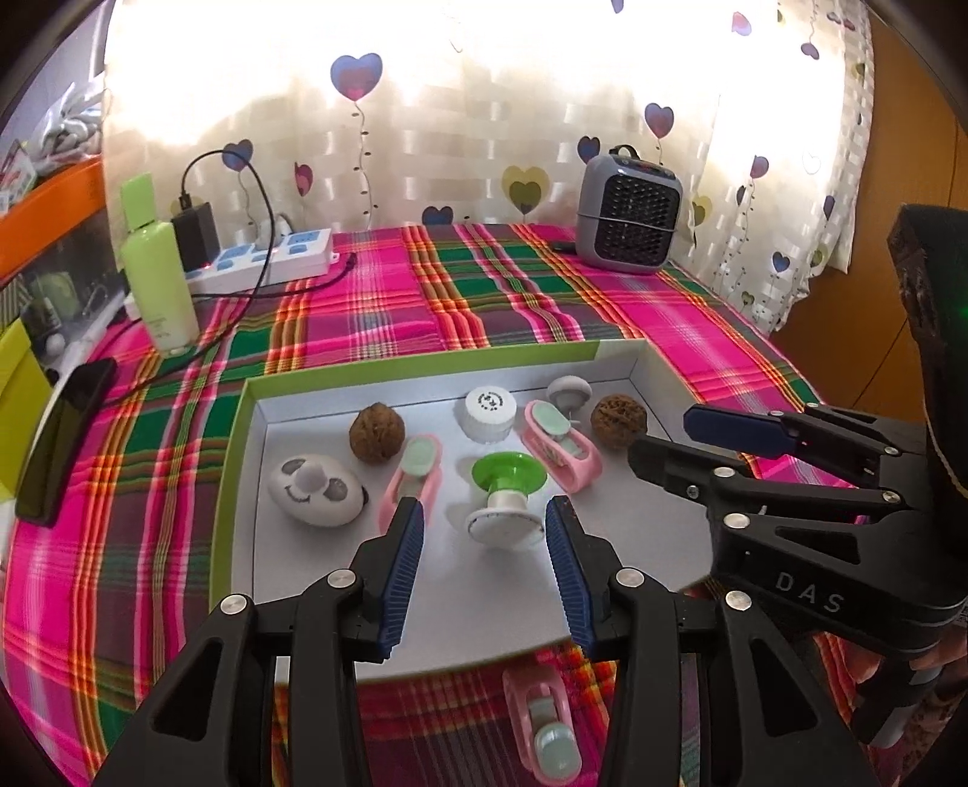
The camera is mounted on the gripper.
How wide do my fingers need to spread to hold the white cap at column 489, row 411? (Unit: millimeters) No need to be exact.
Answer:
27 millimeters.
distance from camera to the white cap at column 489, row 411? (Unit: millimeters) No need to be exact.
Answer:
187 millimeters.
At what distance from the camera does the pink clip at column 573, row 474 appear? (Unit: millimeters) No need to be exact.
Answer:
169 millimeters.
